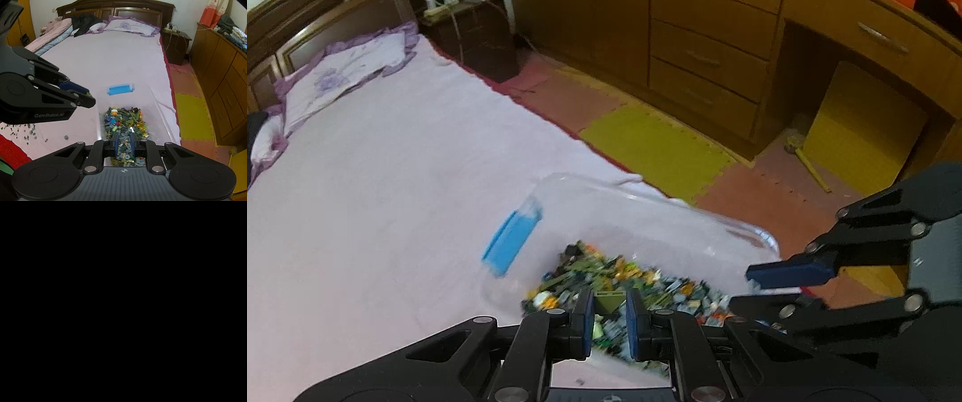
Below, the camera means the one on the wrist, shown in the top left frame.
Seen from the camera, the pink bed sheet @ (107, 61) lies at a depth of 76.2 centimetres.
Looking through the camera, the blue latch @ (120, 89) is about 42.4 centimetres away.
Looking at the nightstand @ (174, 45) and the spot at pixel (58, 55), the one further back is the nightstand @ (174, 45).
